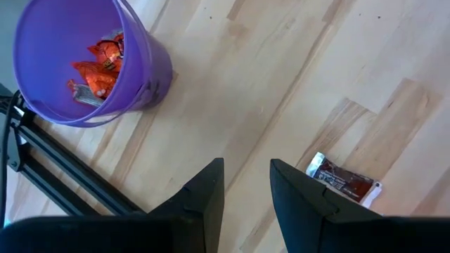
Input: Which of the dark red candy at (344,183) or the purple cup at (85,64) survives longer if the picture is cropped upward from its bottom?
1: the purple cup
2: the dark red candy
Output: 1
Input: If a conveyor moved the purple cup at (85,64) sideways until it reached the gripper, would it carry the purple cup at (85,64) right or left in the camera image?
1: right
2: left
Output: 1
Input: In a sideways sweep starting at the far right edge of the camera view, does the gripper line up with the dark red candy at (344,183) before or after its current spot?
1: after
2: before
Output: 2
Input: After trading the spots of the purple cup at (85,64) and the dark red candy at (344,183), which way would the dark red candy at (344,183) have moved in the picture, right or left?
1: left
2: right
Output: 1
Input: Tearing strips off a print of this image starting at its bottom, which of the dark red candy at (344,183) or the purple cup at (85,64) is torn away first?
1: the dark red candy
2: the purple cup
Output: 1
